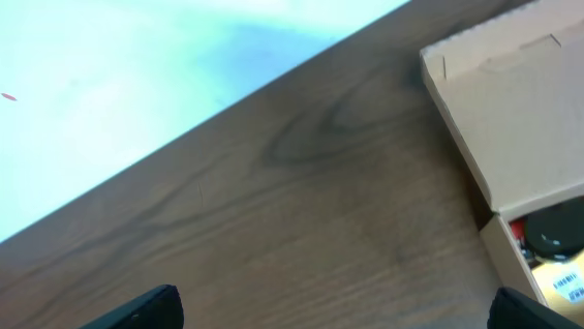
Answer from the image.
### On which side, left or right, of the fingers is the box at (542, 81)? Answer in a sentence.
I'd say right.

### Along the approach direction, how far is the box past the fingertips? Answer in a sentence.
The box is 212 millimeters ahead.

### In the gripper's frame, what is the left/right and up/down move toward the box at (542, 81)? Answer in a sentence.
It's 172 millimeters to the right and 30 millimeters up.

